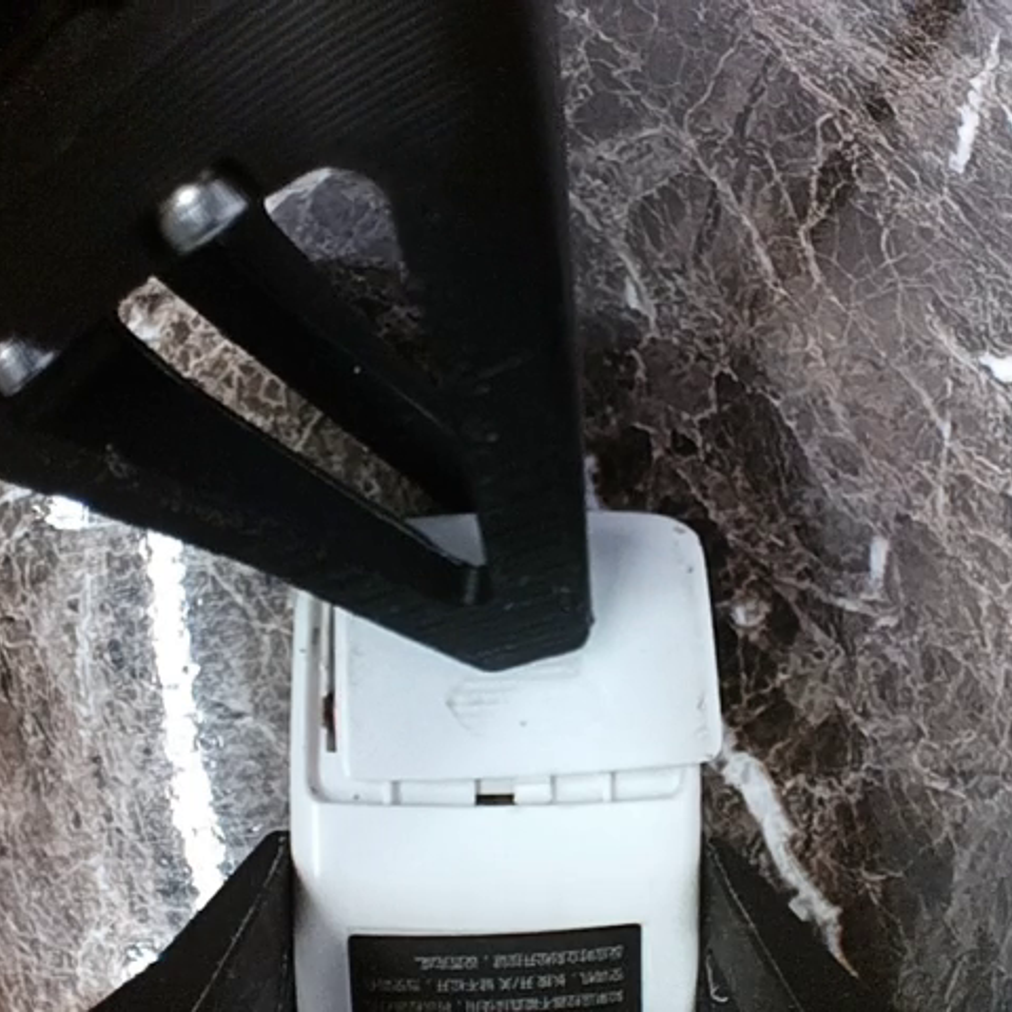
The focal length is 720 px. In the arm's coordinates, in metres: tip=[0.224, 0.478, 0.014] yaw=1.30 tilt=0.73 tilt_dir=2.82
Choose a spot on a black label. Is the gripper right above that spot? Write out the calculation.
Black label: at (553, 970)
Spot straight below the gripper: (501, 874)
Error right in the picture ≈ 0.006 m
Error up in the picture ≈ -0.011 m
Picture right, in the arm's axes = (cos(yaw), sin(yaw)) = (cos(1.30), sin(1.30)) = (0.267, 0.964)
Picture up, in the arm's axes = (-sin(yaw), cos(yaw)) = (-0.964, 0.267)
Move = error right · picture right + error up · picture up = 0.006 · (0.267, 0.964) + (-0.011) · (-0.964, 0.267) = (0.012, 0.003) m
New position = tip + move = (0.224, 0.478) + (0.012, 0.003) = (0.236, 0.481) m
Length of the move = √(0.012² + 0.003²) = 0.012 m
Lined up (within 0.02 m)? 0.012 < 0.02, so yes
